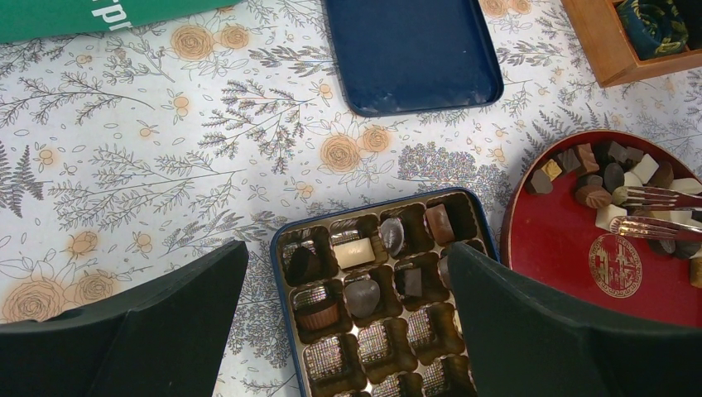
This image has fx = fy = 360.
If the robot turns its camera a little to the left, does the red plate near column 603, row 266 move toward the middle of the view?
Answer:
No.
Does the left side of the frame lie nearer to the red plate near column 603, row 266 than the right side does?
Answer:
No.
